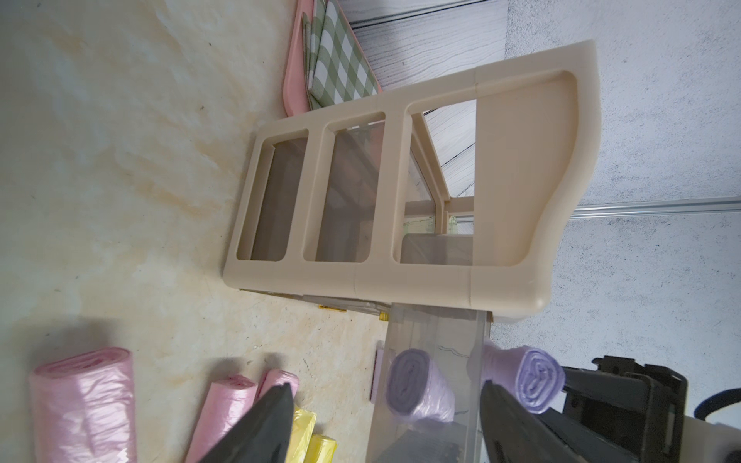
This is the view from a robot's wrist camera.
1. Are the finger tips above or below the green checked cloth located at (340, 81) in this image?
below
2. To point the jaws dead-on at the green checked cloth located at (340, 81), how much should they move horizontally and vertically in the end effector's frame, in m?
left 0.056 meters and up 0.116 meters
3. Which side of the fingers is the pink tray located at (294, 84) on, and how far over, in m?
left 0.101 meters
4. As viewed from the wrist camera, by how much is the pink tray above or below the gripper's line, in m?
up 0.108 meters
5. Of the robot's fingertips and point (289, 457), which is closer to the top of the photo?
the robot's fingertips
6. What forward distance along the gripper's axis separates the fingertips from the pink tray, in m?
0.300 meters
